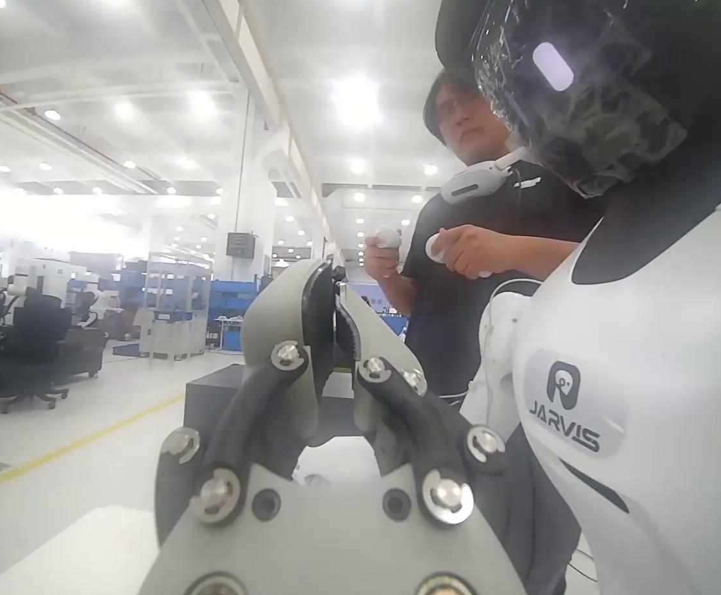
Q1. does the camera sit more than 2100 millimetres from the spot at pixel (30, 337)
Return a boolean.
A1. true

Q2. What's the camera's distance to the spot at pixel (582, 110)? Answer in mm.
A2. 223 millimetres

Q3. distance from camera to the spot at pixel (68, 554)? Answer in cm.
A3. 53.3 centimetres

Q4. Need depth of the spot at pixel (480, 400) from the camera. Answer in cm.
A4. 52.5 centimetres

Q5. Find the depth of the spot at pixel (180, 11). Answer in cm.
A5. 335.6 centimetres

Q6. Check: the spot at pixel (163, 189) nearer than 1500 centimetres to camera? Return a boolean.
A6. true

